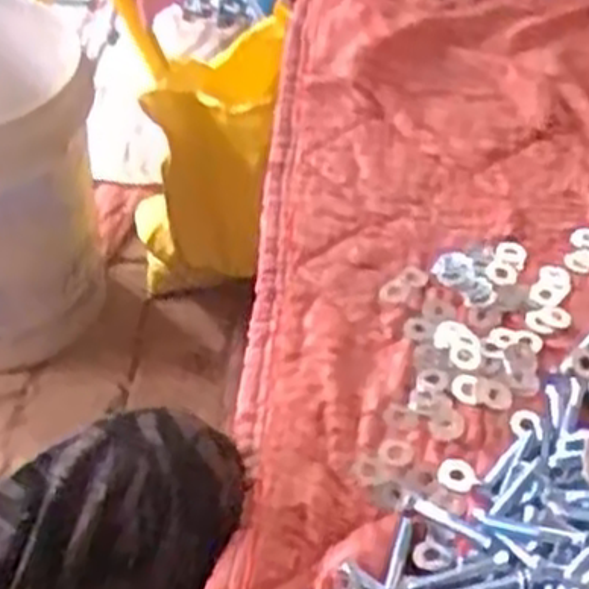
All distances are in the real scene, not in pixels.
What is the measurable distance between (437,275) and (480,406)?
108 millimetres

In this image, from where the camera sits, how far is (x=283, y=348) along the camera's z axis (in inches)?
26.07

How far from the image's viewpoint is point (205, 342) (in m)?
1.223

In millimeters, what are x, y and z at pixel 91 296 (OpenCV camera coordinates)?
(-236, 3, 1235)

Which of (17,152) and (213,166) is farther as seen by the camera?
(213,166)

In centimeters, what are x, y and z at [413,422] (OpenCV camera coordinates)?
(7.2, 7.7, 63.2)

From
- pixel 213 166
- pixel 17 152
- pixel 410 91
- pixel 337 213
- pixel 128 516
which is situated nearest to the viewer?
pixel 128 516

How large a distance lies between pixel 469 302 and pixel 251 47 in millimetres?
498

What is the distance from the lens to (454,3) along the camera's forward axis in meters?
0.922

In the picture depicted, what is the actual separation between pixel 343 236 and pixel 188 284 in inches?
21.00

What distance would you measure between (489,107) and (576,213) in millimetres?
118

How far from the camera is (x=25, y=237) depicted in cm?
100.9

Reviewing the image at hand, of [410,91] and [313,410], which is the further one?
[410,91]

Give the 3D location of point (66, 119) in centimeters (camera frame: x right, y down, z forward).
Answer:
(-21.8, -16.6, 102.2)

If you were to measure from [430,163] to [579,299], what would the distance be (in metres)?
0.163

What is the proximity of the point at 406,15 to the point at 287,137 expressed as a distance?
13.5cm

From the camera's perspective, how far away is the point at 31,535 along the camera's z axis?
0.532 m

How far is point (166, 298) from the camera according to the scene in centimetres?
125.5

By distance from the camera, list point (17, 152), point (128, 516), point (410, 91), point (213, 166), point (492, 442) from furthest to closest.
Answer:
point (213, 166), point (17, 152), point (410, 91), point (492, 442), point (128, 516)

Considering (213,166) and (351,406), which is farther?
(213,166)

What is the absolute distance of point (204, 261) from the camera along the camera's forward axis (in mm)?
1197

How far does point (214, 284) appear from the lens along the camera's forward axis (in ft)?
3.959

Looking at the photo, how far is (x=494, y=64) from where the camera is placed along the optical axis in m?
0.838
